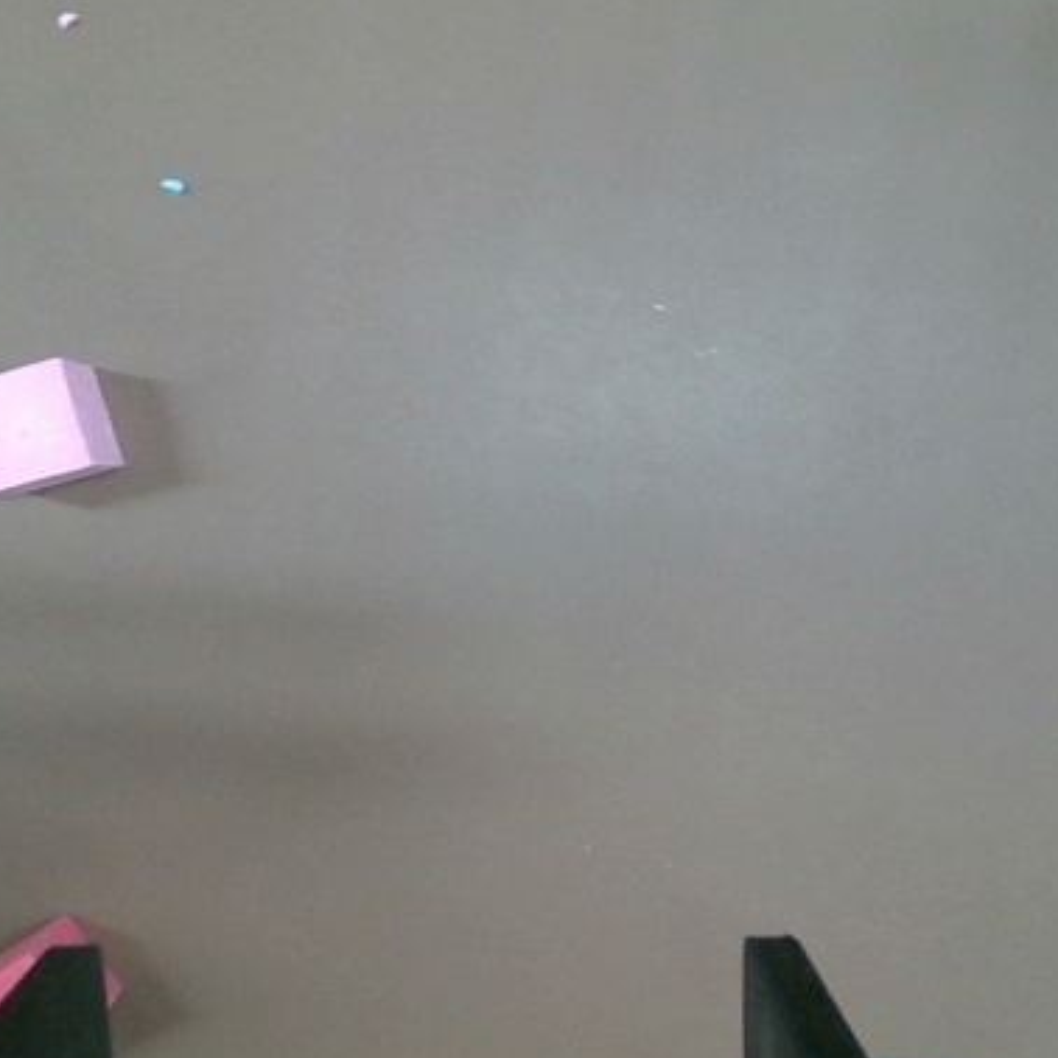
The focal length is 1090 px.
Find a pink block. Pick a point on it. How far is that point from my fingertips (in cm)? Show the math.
Where the fingertips would meet: at (427, 953), depth ≈ 16.4 cm
Pink block: at (34, 426), depth ≈ 57.0 cm
Forward = object depth − fingertip depth = 57.0 − 16.4 = 40.6 cm
Right of the fingertips ≈ -23.4 cm
Down from the fingertips ≈ -12.9 cm
Straight-line distance = √(forward² + right² + down²) = √(40.6² + (-23.4)² + (-12.9)²) = 48.6 cm
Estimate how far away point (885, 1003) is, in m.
0.677
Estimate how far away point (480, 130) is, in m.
0.620
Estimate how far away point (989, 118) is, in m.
0.628
